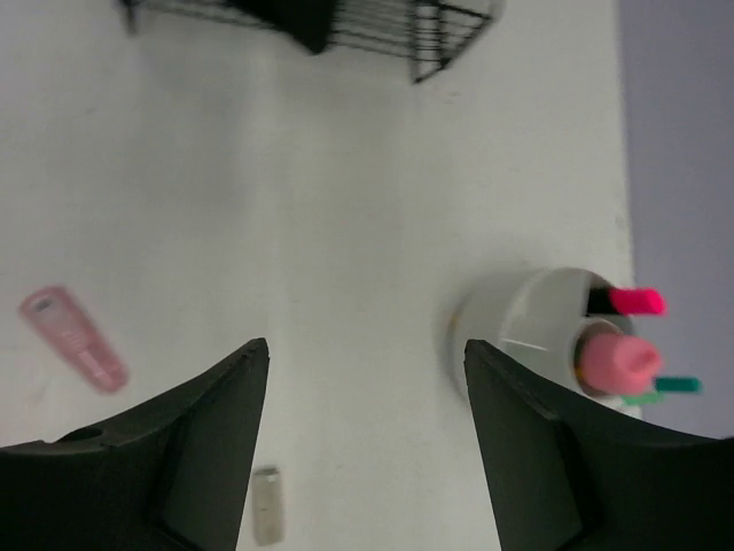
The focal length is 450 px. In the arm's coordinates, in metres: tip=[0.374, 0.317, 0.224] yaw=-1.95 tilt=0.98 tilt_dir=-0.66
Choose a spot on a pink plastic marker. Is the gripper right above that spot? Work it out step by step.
Pink plastic marker: pixel (52, 310)
Going straight down, the gripper lands at: (258, 332)
Error right in the image ≈ -0.141 m
Error up in the image ≈ 0.017 m
Image right, in the arm's axes = (cos(yaw), sin(yaw)) = (cos(-1.95), sin(-1.95)) = (-0.370, -0.929)
Image up, in the arm's axes = (-sin(yaw), cos(yaw)) = (0.929, -0.370)
Move = error right * image right + error up * image up = -0.141 * (-0.370, -0.929) + 0.017 * (0.929, -0.370) = (0.068, 0.125) m
Goal = tip + move = (0.374, 0.317) + (0.068, 0.125) = (0.442, 0.442) m
Distance to move = sqrt(0.068^2 + 0.125^2) = 0.142 m
Lined up (within 0.02 m)? 0.142 >= 0.02, so no
